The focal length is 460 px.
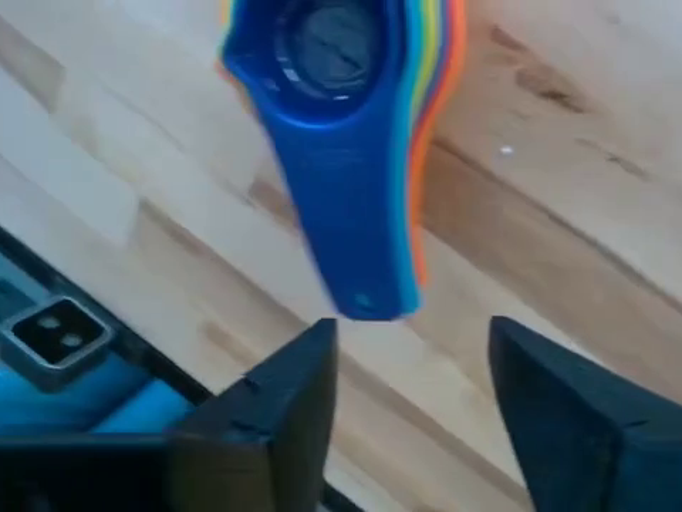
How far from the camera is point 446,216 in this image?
21.6 centimetres

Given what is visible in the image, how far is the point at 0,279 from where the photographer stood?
12.67 inches

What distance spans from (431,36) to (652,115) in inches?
4.08

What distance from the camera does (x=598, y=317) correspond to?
0.206 meters

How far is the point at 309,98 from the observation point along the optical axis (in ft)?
0.488

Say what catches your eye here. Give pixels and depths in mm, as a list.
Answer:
- blue handle (355,270): 169 mm

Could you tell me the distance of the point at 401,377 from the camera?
0.842 ft

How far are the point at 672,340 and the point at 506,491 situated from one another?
12.8 cm

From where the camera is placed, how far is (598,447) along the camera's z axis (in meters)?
0.061

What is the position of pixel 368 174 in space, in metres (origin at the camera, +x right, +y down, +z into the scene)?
(0.009, -0.026, 0.147)

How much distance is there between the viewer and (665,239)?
0.184 meters

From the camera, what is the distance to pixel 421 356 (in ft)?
0.811

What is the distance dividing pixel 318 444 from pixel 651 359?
0.191m

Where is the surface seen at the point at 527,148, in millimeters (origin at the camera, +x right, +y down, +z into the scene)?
(81, -46, 193)

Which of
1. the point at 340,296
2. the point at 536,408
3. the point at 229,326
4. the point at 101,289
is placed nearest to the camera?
the point at 536,408

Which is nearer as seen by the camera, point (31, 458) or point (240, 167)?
point (31, 458)

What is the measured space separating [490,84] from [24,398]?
0.320 m

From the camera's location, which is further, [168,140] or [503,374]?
[168,140]
